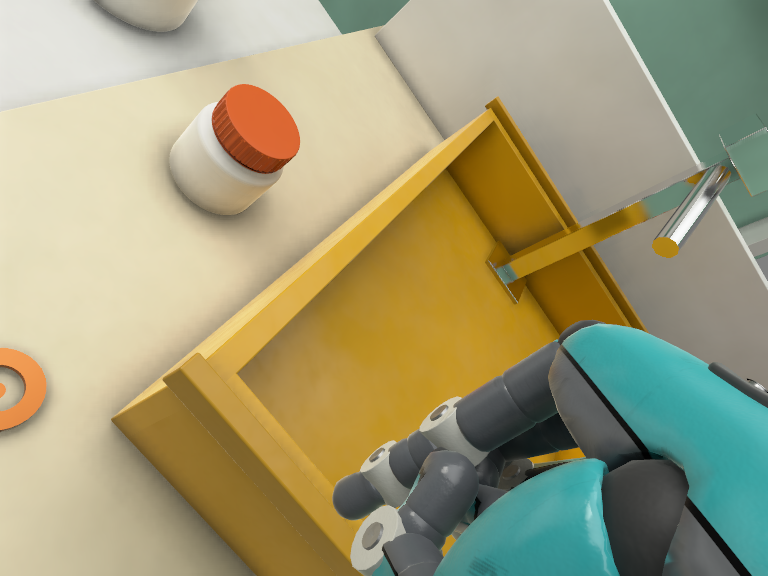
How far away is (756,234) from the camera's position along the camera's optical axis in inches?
67.00

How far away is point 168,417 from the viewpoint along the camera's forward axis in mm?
431

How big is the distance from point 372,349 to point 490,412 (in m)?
0.66

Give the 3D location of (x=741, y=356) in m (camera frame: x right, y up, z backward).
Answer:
(0.855, -0.164, -1.216)

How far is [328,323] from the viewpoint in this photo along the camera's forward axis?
704mm

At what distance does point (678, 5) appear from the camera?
156.7cm

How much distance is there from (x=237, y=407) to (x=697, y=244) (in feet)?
3.69

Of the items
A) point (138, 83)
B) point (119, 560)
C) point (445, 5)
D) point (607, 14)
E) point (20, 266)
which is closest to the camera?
point (119, 560)

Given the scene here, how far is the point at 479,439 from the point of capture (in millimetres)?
92

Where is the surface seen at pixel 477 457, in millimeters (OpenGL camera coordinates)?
(17, -31, -94)

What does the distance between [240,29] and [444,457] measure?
99.9 cm

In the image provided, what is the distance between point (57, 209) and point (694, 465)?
0.60 metres

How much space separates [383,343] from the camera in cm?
77.0

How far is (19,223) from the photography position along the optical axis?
49.0 centimetres

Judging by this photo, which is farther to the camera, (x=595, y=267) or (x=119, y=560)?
(x=595, y=267)

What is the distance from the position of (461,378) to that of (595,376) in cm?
82.9

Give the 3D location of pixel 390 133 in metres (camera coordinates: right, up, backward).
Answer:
(0.014, 0.327, -1.074)

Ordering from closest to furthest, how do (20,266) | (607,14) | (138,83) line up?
(20,266)
(138,83)
(607,14)

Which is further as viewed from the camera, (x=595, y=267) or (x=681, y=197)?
(x=595, y=267)

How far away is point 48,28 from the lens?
0.64 metres

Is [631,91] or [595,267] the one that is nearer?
[631,91]

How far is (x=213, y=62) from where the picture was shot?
32.66 inches

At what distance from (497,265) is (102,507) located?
2.878 feet
